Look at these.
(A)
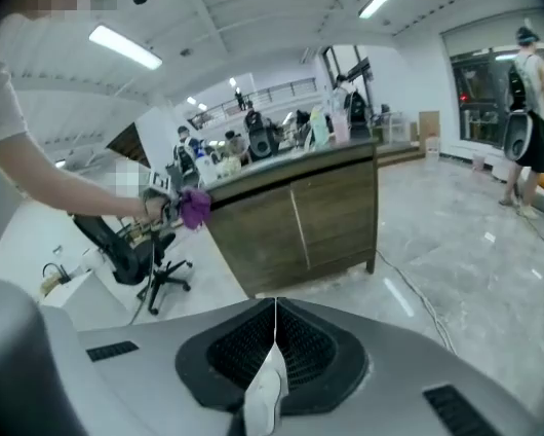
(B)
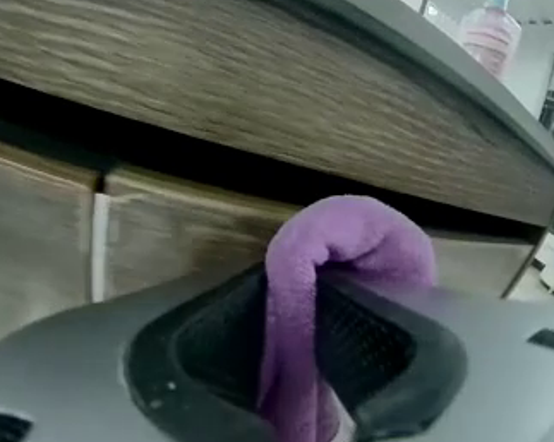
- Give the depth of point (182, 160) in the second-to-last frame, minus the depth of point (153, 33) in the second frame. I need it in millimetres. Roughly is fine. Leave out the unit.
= 1990
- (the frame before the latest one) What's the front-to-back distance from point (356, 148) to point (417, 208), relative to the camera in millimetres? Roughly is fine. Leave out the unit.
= 654
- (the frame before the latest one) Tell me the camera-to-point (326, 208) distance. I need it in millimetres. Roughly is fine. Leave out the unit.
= 633
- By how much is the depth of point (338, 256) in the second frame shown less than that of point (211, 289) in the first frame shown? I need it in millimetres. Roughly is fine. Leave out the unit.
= 1056
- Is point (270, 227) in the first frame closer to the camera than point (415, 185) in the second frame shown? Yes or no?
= no
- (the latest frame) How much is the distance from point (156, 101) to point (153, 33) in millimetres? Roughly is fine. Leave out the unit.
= 29
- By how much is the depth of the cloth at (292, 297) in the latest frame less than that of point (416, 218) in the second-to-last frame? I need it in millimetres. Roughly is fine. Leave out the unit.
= 963
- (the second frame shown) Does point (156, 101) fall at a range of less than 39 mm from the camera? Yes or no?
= no
